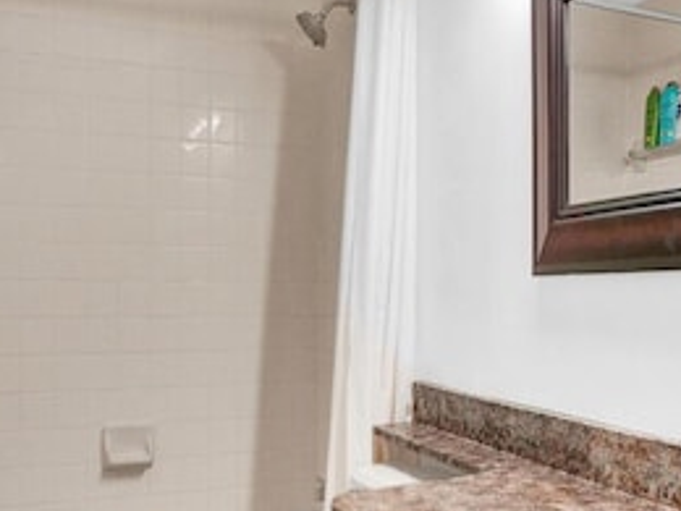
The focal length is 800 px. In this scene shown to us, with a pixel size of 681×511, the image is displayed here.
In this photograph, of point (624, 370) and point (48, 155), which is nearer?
point (624, 370)

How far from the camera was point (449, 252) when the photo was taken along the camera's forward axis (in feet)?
6.87

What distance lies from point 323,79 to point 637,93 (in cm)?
179

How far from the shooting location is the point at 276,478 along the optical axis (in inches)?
119

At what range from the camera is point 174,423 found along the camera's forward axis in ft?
9.51

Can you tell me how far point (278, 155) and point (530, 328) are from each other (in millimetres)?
1592

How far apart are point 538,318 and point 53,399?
5.89 ft

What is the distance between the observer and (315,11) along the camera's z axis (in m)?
3.18

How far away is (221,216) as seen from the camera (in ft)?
9.83

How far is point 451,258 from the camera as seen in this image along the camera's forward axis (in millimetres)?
2081

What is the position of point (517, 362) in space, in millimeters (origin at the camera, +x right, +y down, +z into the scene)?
(399, 244, 1771)

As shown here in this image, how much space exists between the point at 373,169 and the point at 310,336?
1047 mm

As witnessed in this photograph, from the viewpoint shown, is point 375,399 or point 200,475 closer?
point 375,399

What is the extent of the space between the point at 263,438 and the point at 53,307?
0.89 meters

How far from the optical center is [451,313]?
206 centimetres

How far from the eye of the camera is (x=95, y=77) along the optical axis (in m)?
2.87

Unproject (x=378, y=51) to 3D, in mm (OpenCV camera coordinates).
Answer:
(110, -563, 2282)

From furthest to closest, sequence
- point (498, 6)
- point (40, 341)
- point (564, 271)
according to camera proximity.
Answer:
point (40, 341) > point (498, 6) > point (564, 271)

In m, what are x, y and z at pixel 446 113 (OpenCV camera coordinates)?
(0.28, -0.37, 2.13)

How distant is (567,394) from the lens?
5.26ft

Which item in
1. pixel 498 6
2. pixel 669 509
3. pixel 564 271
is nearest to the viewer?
pixel 669 509

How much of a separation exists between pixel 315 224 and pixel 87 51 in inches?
39.3

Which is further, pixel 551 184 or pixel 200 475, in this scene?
pixel 200 475
